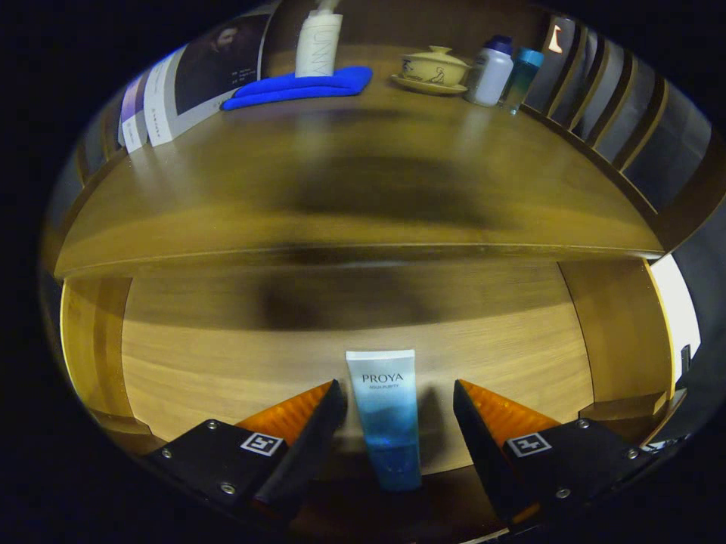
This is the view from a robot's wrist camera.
Need to know the nearer one: the spot at (x=560, y=299) or the countertop seen at (x=361, y=189).
the countertop seen at (x=361, y=189)
How far from the camera would you say the wooden drawer seen at (x=225, y=355) is? (in inches)
6.3 inches
How far apart are the wooden drawer seen at (x=225, y=355) and the spot at (x=560, y=299) in real space, point to point? (in inches)
12.1 inches
